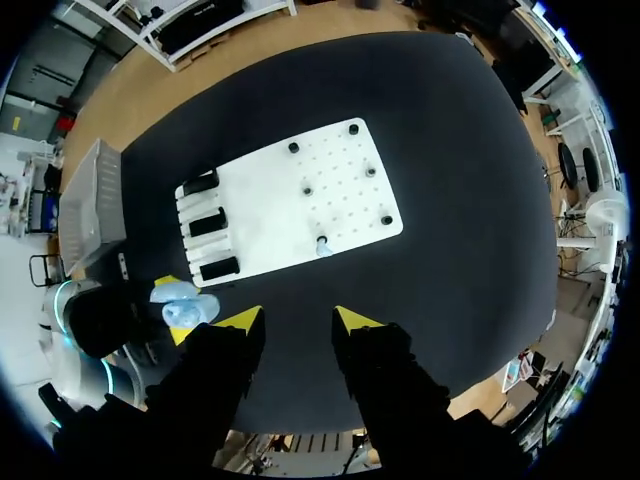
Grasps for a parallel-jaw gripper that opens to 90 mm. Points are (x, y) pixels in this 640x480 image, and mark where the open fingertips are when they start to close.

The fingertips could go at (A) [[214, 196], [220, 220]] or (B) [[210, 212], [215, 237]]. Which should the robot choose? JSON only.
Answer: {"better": "B", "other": "finger_hits_object"}

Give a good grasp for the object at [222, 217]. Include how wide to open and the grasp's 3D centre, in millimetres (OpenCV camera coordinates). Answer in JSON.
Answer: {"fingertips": [[212, 209], [218, 239]], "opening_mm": 42, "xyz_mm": [-122, -13, 264]}

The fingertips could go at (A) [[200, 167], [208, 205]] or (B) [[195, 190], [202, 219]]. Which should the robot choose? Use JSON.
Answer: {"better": "A", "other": "finger_hits_object"}

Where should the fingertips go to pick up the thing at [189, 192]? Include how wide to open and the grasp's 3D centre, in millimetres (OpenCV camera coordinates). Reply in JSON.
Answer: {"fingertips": [[202, 172], [207, 199]], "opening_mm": 43, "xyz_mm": [-145, -68, 270]}

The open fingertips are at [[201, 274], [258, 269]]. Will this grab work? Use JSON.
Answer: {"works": true}

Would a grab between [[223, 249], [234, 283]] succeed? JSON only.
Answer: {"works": true}

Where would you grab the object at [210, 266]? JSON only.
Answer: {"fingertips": [[221, 251], [230, 282]]}

